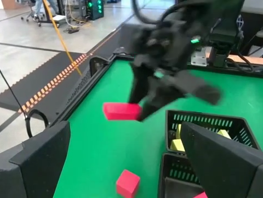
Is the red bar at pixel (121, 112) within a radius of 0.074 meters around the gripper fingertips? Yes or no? no
